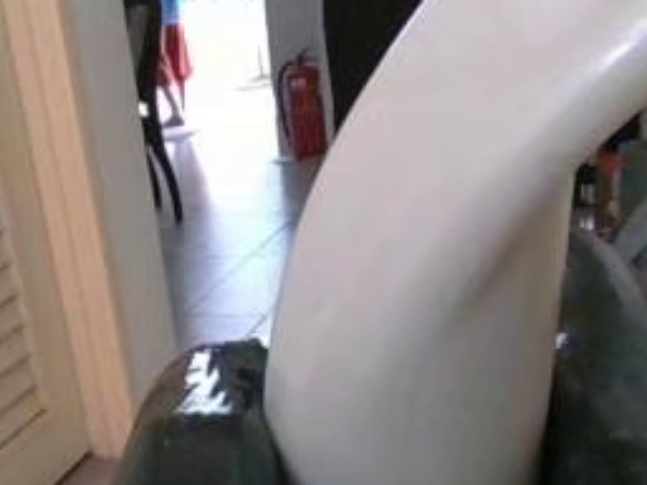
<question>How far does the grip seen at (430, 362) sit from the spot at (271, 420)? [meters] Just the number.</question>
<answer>0.015</answer>
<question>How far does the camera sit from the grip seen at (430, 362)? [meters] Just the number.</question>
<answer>0.064</answer>
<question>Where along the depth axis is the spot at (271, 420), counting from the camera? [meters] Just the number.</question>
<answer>0.074</answer>
